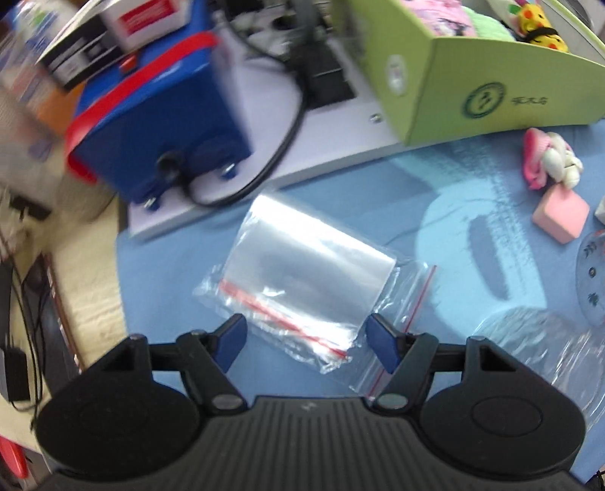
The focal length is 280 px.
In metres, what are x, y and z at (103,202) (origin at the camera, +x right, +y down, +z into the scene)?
(-0.186, -0.044, 0.199)

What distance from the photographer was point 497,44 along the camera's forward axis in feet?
0.28

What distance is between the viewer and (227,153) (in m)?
0.17

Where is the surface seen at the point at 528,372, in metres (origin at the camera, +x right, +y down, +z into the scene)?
(0.065, 0.036, 0.060)

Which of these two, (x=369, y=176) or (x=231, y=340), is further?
(x=369, y=176)

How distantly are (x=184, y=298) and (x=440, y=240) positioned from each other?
17.4cm

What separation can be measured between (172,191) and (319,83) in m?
0.12

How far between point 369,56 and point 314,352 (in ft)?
0.66

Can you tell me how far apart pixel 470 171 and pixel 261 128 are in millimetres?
155

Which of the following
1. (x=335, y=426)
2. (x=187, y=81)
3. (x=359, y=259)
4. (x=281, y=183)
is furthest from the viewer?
(x=281, y=183)

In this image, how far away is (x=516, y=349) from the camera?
0.14m

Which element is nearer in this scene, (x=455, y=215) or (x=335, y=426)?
(x=335, y=426)

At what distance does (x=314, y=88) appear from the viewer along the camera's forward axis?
0.560 feet

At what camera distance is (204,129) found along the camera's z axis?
0.14m

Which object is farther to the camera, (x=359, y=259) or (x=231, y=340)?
(x=359, y=259)

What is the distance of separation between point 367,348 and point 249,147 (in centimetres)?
14.6

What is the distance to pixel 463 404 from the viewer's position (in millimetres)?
53

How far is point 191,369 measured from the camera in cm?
7.2

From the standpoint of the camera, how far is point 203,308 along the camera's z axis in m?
0.17

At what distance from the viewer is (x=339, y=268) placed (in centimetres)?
15.7

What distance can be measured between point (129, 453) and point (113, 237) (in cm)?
21.7

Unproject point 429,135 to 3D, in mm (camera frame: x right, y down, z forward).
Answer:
(77, -75, 160)

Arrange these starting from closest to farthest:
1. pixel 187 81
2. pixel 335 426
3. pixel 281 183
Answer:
pixel 335 426 < pixel 187 81 < pixel 281 183
